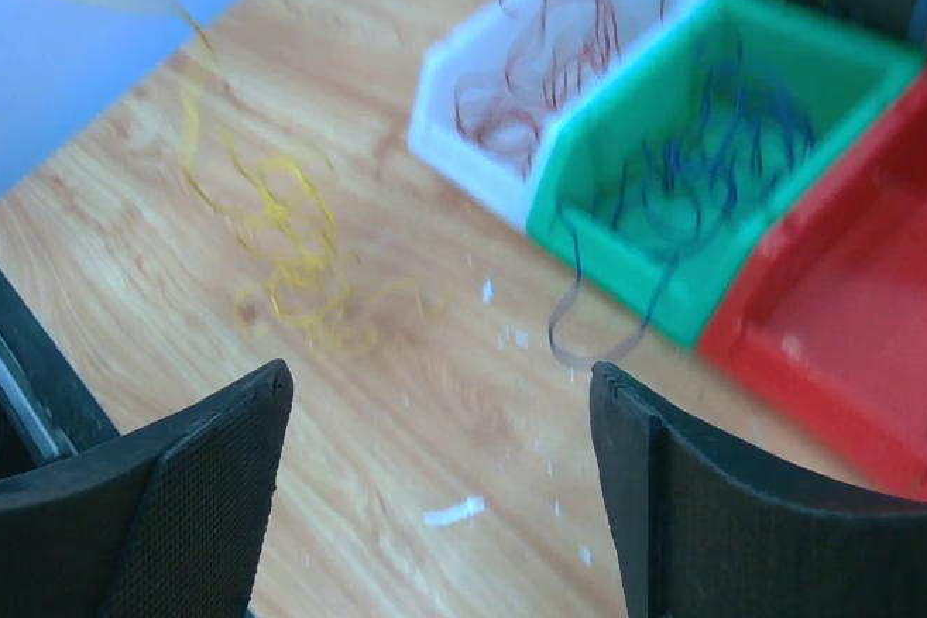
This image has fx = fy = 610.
Input: With respect to the image's vertical axis, is the red plastic bin at x=888, y=326 displaced down or up from the green plastic bin at x=843, y=69?
Output: down
Input: Left or right: in which direction does the green plastic bin at x=843, y=69 need to move to be horizontally centred, with the camera kept still?
Output: left
